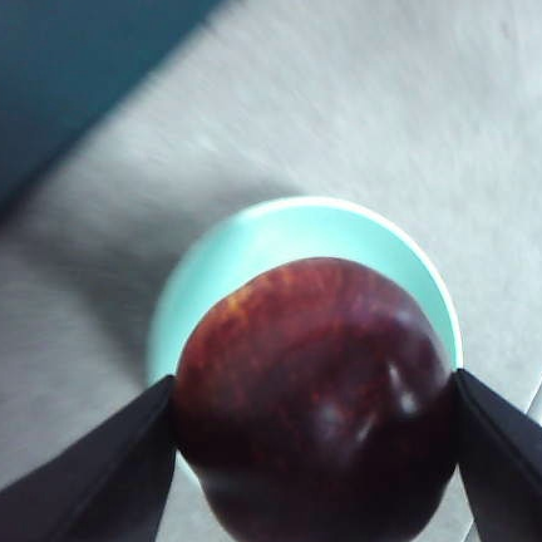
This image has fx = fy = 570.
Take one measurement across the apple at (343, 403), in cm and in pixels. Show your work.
Real size ≈ 5.3 cm
Edge pixels: (174, 407), (453, 402)
Size in the image = √((453 − 174)² + (407 − 402)²) = 279 px
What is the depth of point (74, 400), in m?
0.236
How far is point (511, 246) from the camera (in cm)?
31.9
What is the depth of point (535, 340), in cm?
31.0
